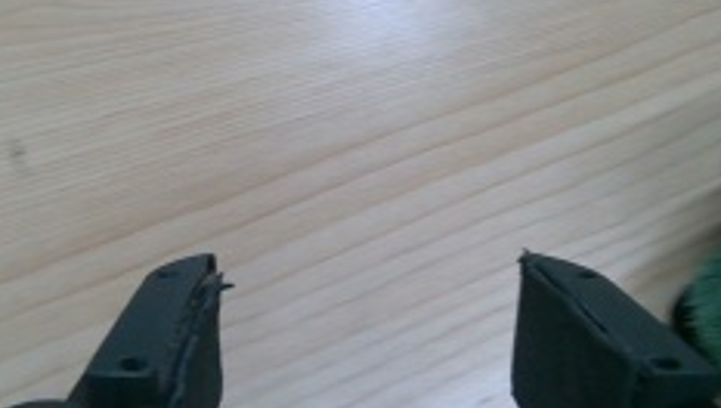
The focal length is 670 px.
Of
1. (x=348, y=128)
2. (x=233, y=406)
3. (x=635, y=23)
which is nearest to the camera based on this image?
(x=233, y=406)

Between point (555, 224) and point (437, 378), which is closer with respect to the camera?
point (437, 378)

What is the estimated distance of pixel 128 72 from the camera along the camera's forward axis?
0.704ft

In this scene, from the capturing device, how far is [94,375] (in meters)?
0.068

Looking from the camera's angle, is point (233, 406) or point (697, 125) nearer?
point (233, 406)

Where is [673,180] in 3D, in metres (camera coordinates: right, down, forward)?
(0.092, -0.006, 0.209)

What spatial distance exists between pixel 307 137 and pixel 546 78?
8.3cm

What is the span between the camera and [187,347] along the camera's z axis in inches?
3.16

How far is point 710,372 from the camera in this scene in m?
0.072

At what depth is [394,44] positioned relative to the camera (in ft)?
0.769

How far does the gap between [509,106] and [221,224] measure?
0.100m

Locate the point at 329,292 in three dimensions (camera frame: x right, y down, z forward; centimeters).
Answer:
(-0.8, 2.3, 17.3)

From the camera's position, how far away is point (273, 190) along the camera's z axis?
0.192 meters

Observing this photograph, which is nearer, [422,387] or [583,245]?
[422,387]

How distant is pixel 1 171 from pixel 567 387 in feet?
0.545

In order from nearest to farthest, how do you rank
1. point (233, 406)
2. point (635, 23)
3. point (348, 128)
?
point (233, 406)
point (348, 128)
point (635, 23)

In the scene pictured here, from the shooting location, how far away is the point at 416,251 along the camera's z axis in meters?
0.184

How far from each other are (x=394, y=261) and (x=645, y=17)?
144mm

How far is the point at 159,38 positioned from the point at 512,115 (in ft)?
0.388

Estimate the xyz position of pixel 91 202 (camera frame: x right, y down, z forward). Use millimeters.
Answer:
(-75, -1, 183)

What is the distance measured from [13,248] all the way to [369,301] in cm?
9.5

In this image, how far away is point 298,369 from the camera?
0.522ft

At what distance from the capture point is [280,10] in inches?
9.46
